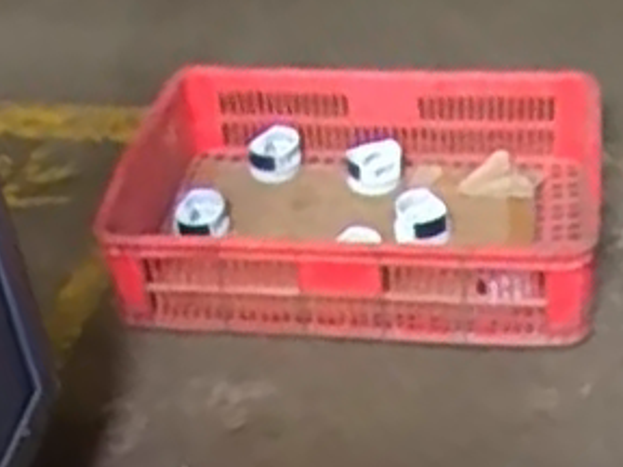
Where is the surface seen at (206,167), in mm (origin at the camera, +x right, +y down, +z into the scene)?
(-162, -102, 1961)

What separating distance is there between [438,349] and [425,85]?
0.46 meters

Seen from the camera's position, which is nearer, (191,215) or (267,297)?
(267,297)

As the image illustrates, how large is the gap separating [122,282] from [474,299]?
43.1 centimetres

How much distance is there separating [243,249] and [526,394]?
37.6 cm

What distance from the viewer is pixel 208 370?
153.9 centimetres

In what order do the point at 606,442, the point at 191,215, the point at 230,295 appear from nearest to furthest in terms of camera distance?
the point at 606,442, the point at 230,295, the point at 191,215

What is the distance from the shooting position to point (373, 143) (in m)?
1.81

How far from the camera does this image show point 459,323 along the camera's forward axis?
1.49 metres

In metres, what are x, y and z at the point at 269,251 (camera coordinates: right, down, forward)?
(-0.050, 0.022, 1.518)

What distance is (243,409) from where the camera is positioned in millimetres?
1520

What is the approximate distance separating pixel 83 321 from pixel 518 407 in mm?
561

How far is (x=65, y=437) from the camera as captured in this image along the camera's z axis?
1.45 meters

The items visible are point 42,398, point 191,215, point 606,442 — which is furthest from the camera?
point 191,215

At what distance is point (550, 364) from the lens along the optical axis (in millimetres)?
1492

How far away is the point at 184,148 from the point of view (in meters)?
1.89

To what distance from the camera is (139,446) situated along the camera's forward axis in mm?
1484

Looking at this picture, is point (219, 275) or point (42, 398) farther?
point (219, 275)

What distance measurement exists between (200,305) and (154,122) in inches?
12.61

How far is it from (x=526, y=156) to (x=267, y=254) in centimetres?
46.7

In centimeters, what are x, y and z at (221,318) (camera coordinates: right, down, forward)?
(-11.3, 10.7, 160.4)

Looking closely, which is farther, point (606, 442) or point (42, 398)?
point (606, 442)

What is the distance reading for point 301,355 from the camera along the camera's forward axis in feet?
5.18
